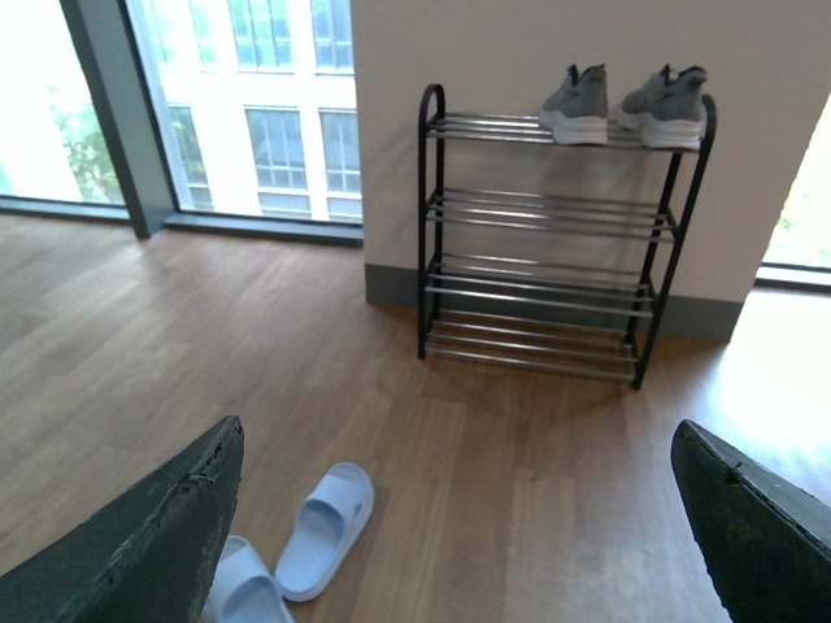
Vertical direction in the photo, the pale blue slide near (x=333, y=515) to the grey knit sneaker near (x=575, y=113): up.
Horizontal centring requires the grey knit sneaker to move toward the left.
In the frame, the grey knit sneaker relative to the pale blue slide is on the right.
